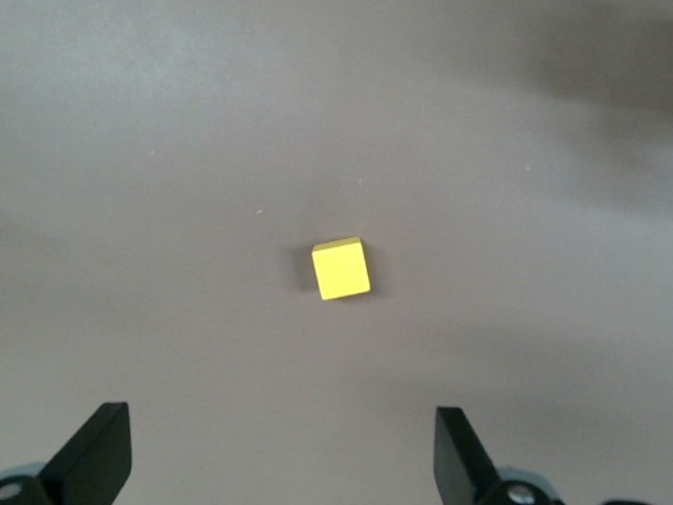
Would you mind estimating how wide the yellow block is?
4.9 centimetres
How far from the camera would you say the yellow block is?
51.1 centimetres
